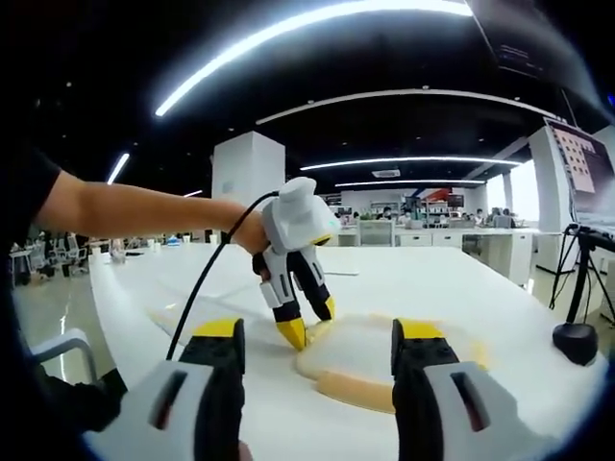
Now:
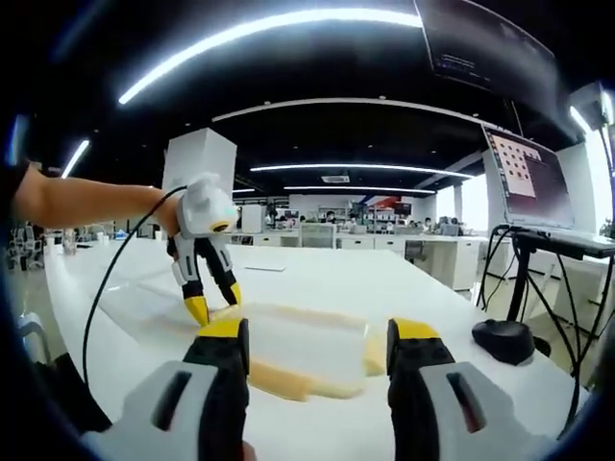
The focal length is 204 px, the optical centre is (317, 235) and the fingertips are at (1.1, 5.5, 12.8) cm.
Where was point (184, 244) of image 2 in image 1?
[276, 260]
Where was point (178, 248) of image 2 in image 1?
[269, 266]
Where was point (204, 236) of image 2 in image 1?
[297, 250]
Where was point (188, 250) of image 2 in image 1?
[281, 267]
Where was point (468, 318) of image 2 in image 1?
[542, 320]
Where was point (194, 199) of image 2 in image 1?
[291, 210]
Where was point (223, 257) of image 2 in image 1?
[316, 270]
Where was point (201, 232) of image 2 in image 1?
[297, 247]
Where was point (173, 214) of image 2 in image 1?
[258, 226]
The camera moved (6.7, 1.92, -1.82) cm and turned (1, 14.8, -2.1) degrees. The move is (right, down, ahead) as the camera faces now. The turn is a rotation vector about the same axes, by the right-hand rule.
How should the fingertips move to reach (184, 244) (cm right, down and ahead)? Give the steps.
Same point in image 1: (276, 260)
Lens distortion: too large to triangulate
Depth by eye ≈ 22.9 cm
Right of the camera ≈ -17.7 cm
Down from the camera ≈ 1.3 cm
Offset = (right, down, depth) - fingertips = (-17.7, 1.3, 22.9) - (1.1, 5.5, 12.8) = (-18.8, -4.2, 10.1) cm
Would the fingertips close on that exact spot? no
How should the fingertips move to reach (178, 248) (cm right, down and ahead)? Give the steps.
Same point in image 1: (269, 266)
Lens distortion: too large to triangulate
Depth by eye ≈ 22.1 cm
Right of the camera ≈ -18.3 cm
Down from the camera ≈ 1.7 cm
Offset = (right, down, depth) - fingertips = (-18.3, 1.7, 22.1) - (1.1, 5.5, 12.8) = (-19.4, -3.8, 9.3) cm
Would the fingertips close on that exact spot? no
